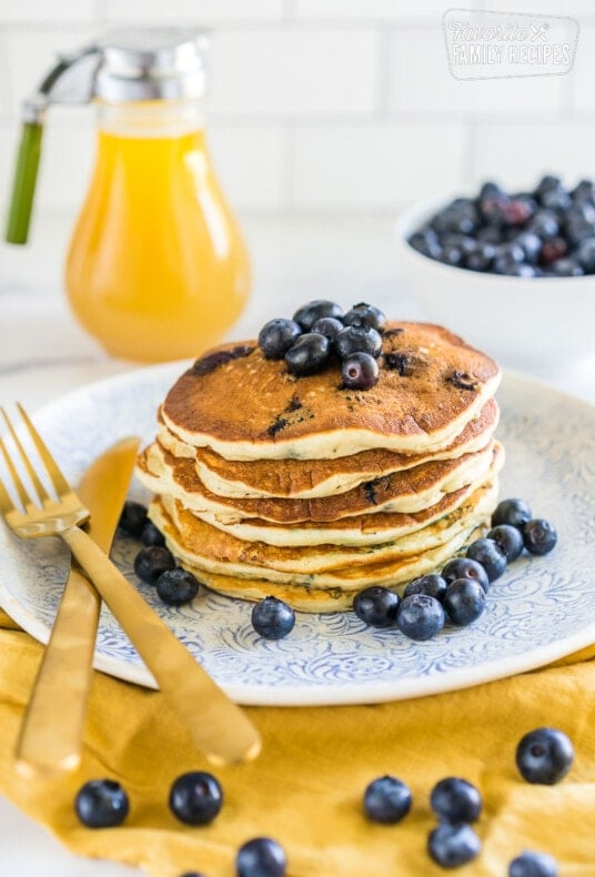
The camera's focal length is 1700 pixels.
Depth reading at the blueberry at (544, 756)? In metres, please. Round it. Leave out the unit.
0.49
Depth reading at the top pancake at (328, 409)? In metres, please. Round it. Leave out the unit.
0.54
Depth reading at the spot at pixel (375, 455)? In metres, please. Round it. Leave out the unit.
0.54
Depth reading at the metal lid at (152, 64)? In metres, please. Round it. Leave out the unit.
0.66
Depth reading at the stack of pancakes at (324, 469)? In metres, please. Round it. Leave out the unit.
0.54
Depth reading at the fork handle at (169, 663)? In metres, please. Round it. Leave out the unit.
0.48
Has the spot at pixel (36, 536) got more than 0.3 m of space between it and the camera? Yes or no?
yes
